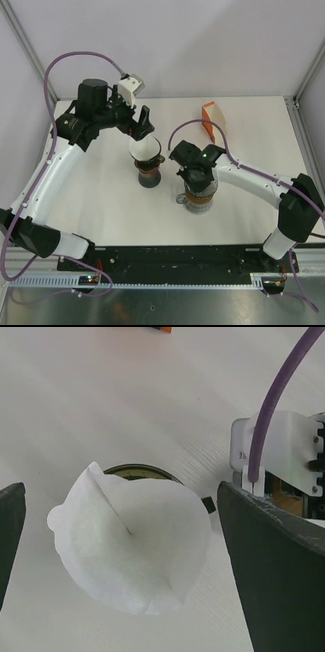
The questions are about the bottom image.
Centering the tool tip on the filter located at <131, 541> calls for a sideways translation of 0.008 m to the right.
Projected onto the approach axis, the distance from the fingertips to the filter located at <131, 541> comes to 0.050 m.
